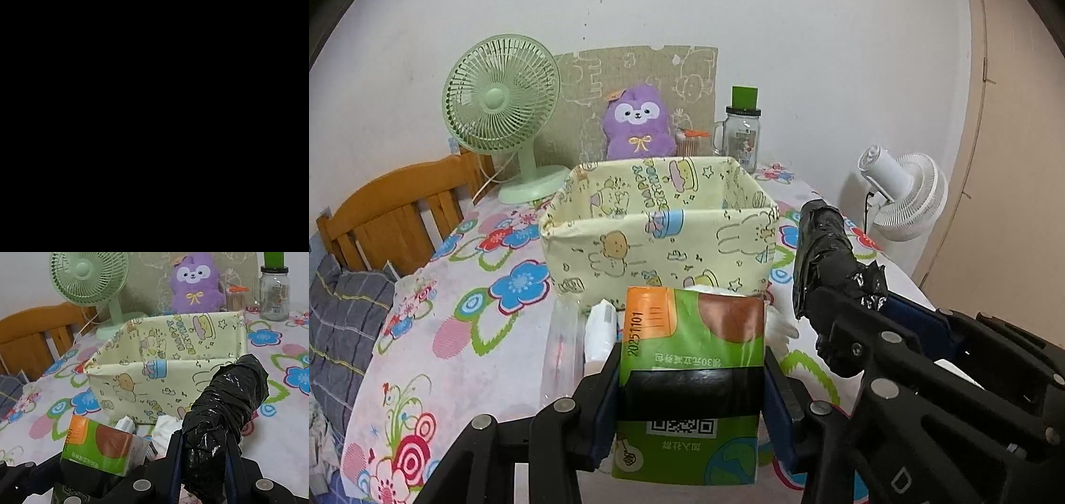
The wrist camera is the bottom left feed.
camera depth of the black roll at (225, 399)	12.4 cm
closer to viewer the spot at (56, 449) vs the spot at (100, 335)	The spot at (56, 449)
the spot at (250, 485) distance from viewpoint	7.2 cm
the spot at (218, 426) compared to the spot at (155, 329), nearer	The spot at (218, 426)
